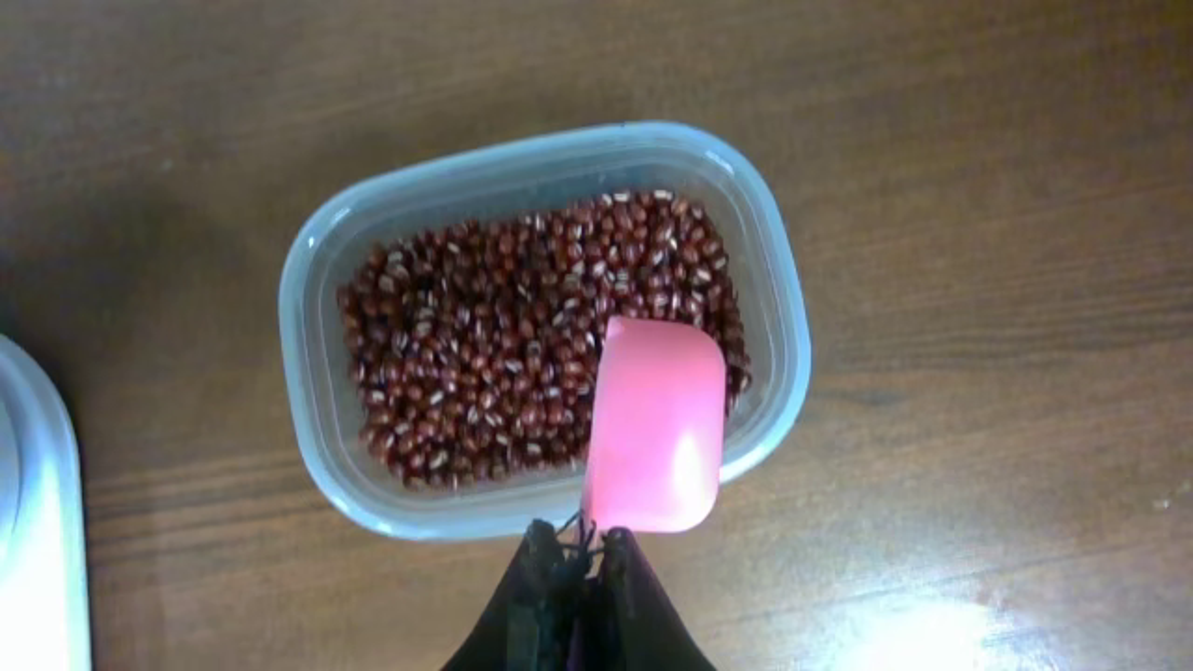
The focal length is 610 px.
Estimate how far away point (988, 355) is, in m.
0.253
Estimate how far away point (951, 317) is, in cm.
25.5
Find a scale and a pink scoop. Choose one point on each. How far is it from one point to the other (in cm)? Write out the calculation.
Scale: at (43, 560), depth ≈ 23.5 cm
Pink scoop: at (653, 481), depth ≈ 10.0 cm
Offset in the image plane ≈ 23.3 cm
Depth offset = 23.5 - 10.0 = 13.5 cm
Total distance = sqrt(offset in the image plane^2 + depth offset^2) = sqrt(23.3^2 + 13.5^2) = 26.9 cm
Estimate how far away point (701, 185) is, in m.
0.204
